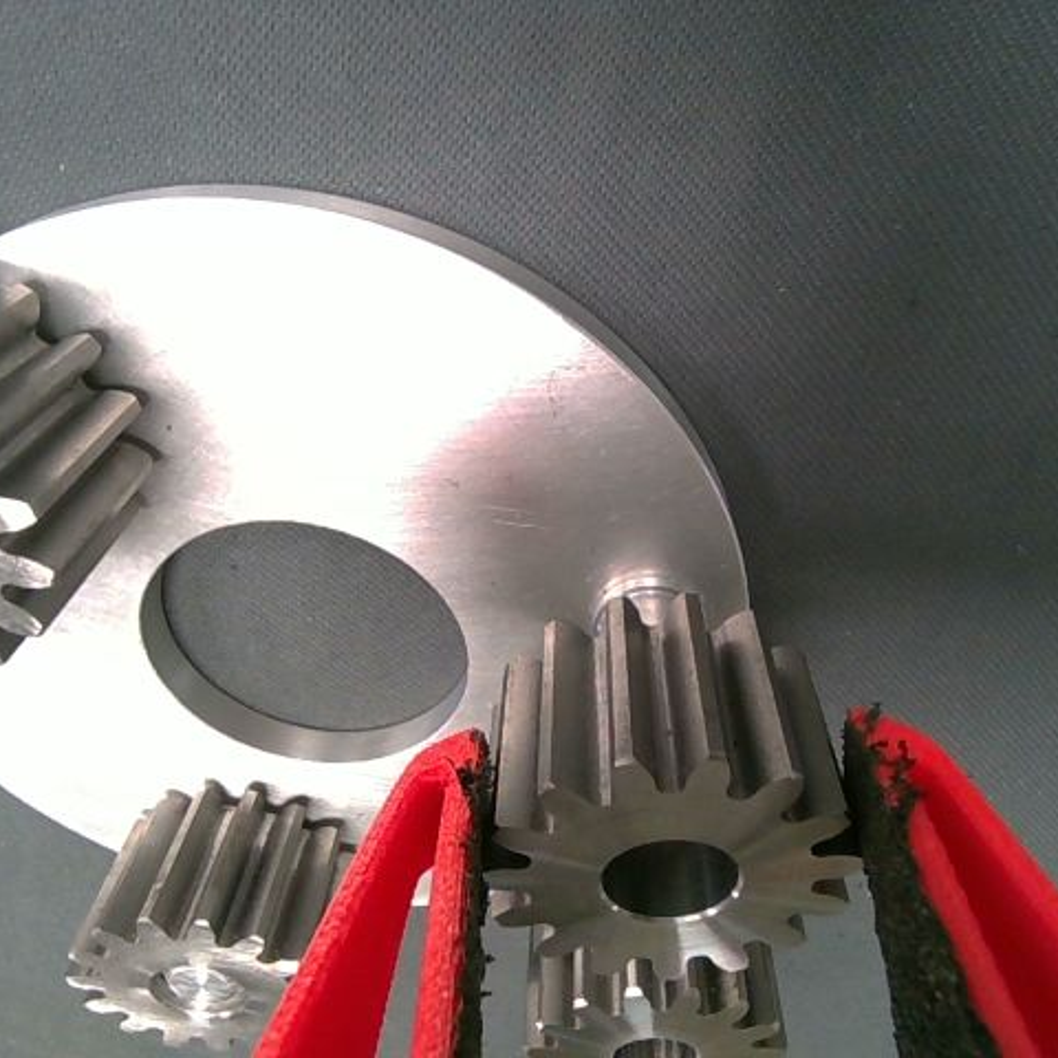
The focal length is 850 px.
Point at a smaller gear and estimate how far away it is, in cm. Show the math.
Pixel: (715, 1012)
Edges: (530, 992), (776, 992)
Size in the image = 776 − 530 = 246 px
Physical size ≈ 4.5 cm
Distance from the camera = focal length × physical size / size in the image = 850 × 4.5 / 246 = 15.5 cm
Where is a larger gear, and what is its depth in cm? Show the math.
Pixel: (671, 794)
Edges: (498, 799), (836, 775)
Size in the image = √((836 − 498)² + (799 − 775)²) = 339 px
Physical size ≈ 3.4 cm
Distance from the camera = focal length × physical size / size in the image = 850 × 3.4 / 339 = 8.5 cm
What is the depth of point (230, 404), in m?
0.106
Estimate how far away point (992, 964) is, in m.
0.062
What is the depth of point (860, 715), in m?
0.087
